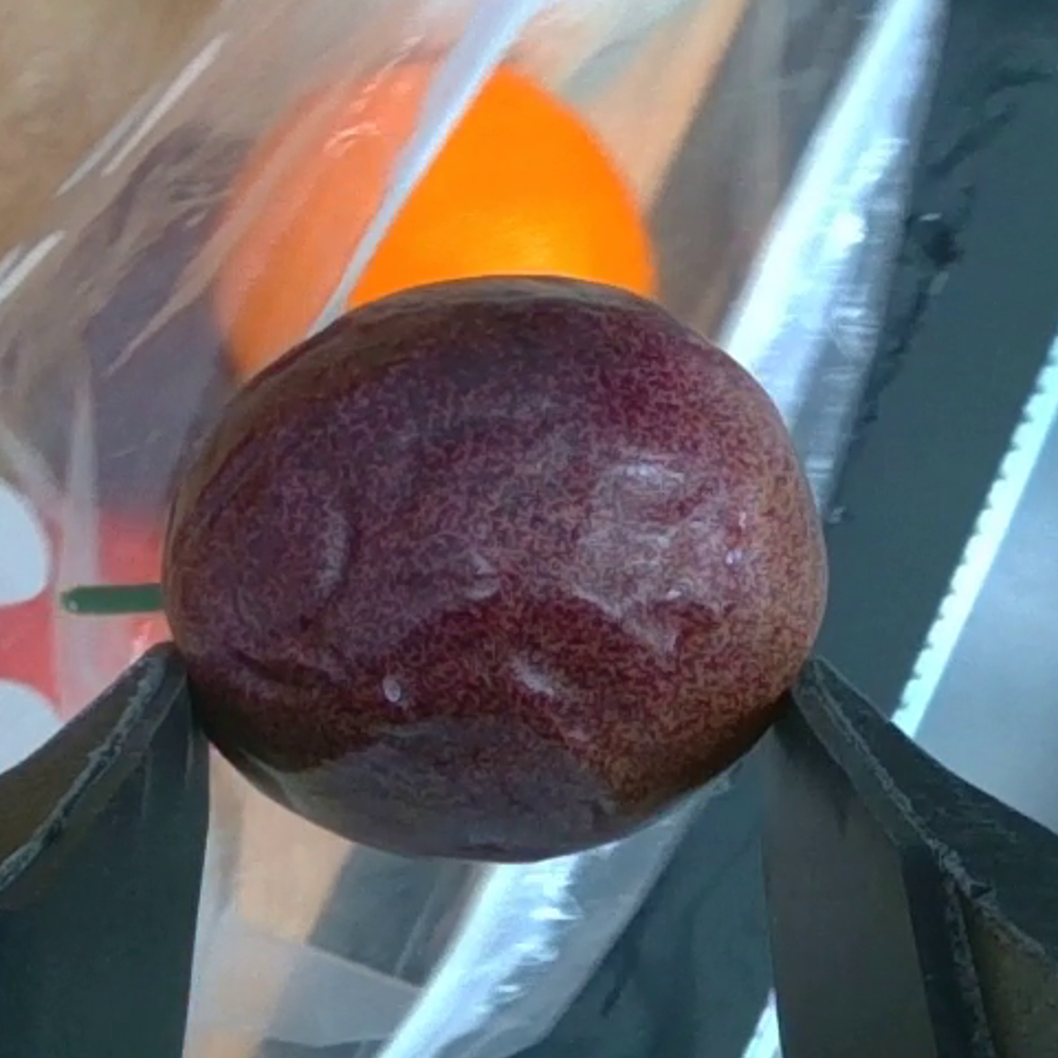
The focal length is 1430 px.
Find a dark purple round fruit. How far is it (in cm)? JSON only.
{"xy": [496, 568], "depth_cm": 12.0}
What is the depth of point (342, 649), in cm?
12.3
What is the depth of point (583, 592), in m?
0.121
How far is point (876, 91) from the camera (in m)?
0.189
